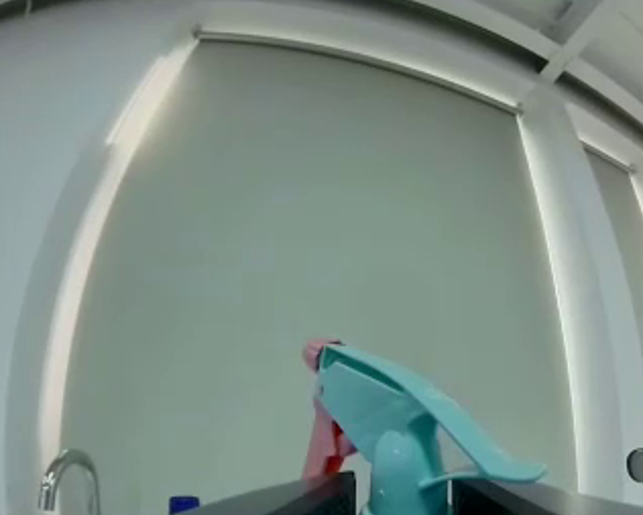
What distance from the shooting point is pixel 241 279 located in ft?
2.712

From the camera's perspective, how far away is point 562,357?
31.86 inches

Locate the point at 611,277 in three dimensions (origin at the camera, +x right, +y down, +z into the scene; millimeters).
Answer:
(1038, 28, 804)

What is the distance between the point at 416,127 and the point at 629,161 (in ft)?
5.377

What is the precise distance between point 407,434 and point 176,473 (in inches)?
30.27

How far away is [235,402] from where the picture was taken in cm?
68.3

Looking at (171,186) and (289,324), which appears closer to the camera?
(289,324)

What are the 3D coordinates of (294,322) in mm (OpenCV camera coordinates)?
(-73, 164, 785)

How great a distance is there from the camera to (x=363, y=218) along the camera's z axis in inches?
37.60

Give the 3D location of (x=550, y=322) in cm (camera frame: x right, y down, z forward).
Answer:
(79.7, 20.7, 86.4)

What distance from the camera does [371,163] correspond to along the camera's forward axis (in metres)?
1.066

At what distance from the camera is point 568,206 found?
0.985 meters

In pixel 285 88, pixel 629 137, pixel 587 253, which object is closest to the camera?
pixel 587 253

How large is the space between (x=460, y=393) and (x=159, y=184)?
107.9 centimetres

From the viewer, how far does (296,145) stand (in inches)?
41.81

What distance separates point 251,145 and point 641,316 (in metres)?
1.848

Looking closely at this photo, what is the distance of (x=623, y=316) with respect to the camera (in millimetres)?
735

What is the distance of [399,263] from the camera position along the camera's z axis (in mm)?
896

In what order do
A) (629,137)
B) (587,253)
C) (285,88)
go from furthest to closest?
1. (629,137)
2. (285,88)
3. (587,253)

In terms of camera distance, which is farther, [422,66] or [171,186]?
[422,66]

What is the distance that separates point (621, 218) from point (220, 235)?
1955mm

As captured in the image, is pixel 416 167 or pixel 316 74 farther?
pixel 316 74

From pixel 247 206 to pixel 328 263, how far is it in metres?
0.294
